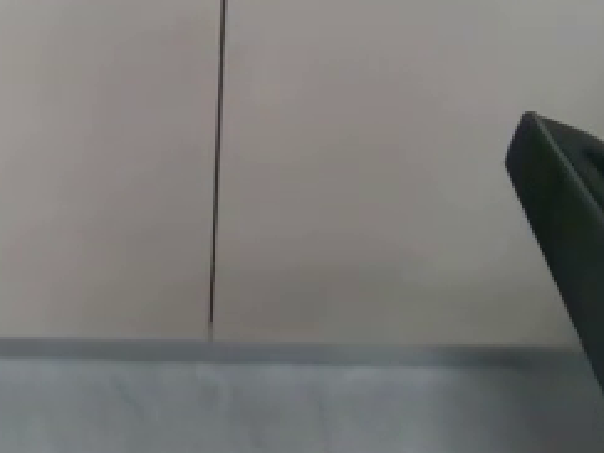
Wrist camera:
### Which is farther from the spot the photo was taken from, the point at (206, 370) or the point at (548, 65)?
the point at (206, 370)

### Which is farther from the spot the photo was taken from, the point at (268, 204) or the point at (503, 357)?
the point at (503, 357)

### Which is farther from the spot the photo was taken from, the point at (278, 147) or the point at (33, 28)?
the point at (278, 147)

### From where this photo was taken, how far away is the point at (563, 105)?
roughly 585 millimeters

